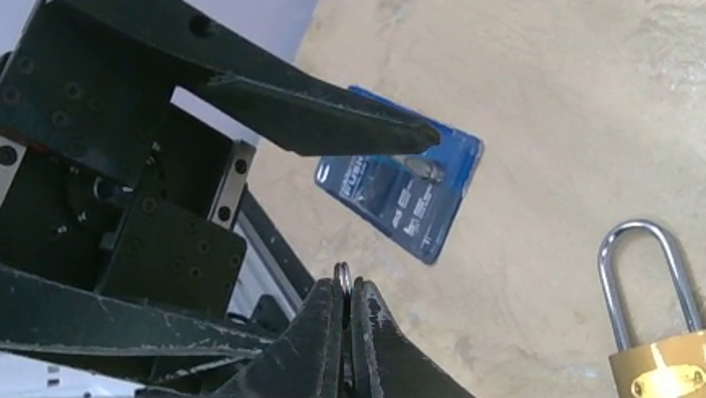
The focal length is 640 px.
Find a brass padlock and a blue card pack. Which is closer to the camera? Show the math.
Brass padlock: pixel (672, 377), depth ≈ 31.7 cm
Blue card pack: pixel (409, 197), depth ≈ 51.8 cm
Depths: 31.7 < 51.8
Closer: brass padlock
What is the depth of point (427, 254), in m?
0.493
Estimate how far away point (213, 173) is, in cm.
24.3
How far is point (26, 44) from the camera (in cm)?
18.2
